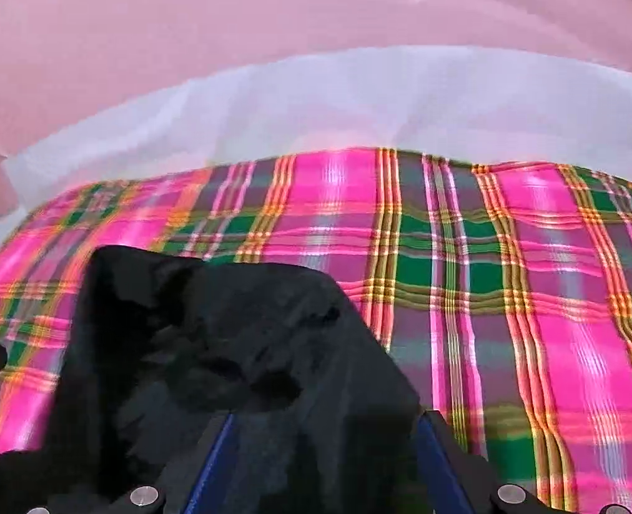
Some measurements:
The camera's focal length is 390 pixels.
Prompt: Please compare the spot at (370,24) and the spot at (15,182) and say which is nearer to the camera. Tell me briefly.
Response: Closer: the spot at (370,24)

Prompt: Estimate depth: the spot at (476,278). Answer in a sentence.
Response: It's about 0.356 m away.

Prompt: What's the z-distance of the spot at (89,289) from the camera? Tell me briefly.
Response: Close to 0.265 m.

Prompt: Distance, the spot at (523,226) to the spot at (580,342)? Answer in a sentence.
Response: They're about 0.162 m apart.

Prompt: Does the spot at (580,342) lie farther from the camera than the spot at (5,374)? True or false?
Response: False.

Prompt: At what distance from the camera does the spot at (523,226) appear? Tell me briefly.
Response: 0.400 m or so.

